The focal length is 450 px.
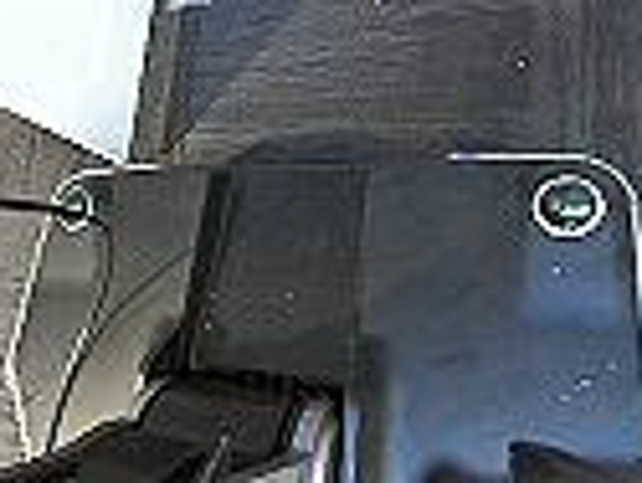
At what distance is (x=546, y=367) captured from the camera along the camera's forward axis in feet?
1.23

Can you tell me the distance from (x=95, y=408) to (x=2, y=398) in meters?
0.54

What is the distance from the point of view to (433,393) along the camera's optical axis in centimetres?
39.1

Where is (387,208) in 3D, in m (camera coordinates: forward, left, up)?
(0.451, -0.066, 0.033)

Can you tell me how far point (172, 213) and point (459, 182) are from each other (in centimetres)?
31.7

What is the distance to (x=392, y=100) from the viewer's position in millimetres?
744

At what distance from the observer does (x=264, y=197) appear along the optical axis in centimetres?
53.7

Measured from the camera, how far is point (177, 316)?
0.47 metres

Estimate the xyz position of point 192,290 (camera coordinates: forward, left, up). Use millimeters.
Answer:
(485, 141, -53)

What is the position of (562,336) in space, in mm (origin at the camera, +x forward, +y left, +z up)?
(380, -200, -79)

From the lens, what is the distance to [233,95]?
81.9 centimetres

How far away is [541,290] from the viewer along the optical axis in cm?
39.3

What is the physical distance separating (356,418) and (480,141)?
49.8cm

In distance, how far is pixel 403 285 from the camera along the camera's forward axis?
1.393ft

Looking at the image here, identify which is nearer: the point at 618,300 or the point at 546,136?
the point at 618,300

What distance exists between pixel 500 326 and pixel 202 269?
1.018ft

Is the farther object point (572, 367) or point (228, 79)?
point (228, 79)

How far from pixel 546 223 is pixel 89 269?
49.0cm

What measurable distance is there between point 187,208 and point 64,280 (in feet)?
0.58

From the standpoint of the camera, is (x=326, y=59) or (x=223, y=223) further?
(x=326, y=59)

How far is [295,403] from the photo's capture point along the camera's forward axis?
0.37 meters

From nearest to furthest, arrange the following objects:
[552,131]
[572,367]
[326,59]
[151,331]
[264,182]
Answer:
[572,367], [151,331], [264,182], [552,131], [326,59]

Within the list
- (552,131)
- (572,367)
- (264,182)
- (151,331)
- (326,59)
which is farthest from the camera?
(326,59)
